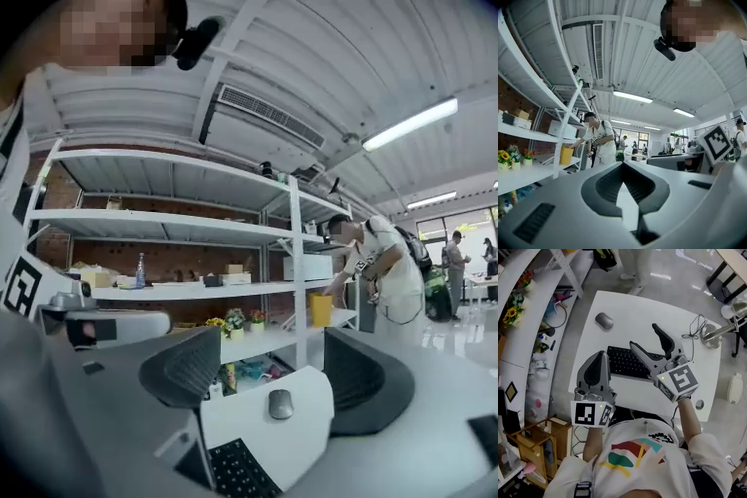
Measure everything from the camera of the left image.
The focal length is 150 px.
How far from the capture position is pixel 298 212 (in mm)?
1229

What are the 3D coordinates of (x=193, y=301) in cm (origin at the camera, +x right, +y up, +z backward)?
(-56.0, -51.4, -138.7)

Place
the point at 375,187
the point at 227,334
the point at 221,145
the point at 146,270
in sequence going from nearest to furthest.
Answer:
the point at 227,334
the point at 146,270
the point at 221,145
the point at 375,187

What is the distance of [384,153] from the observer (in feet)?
5.10

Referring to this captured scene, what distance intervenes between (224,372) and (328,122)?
295.7 centimetres

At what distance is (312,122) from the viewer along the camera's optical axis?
143.3cm

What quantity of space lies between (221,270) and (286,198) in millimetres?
1006

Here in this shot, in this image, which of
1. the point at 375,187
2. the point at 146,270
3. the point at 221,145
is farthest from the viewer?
the point at 375,187

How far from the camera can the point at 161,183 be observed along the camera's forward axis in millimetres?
1170

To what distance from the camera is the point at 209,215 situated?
158.9 cm

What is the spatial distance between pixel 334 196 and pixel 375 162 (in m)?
1.19

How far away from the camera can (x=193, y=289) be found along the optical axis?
80.8 centimetres

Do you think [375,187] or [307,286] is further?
[375,187]

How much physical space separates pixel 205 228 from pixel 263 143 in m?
1.30

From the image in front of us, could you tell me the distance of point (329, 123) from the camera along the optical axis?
1389 millimetres

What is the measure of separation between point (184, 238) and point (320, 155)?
2280 millimetres

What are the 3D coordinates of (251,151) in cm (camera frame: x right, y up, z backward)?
(0.0, 120.7, -165.1)

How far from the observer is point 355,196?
230.3 centimetres

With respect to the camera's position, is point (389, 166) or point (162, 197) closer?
point (162, 197)

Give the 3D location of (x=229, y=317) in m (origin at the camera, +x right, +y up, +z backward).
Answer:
(-0.158, -0.533, -1.096)

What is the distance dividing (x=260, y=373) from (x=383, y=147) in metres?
3.34

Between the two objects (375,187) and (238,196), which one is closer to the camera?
(238,196)

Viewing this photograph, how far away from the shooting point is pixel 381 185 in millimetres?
2327
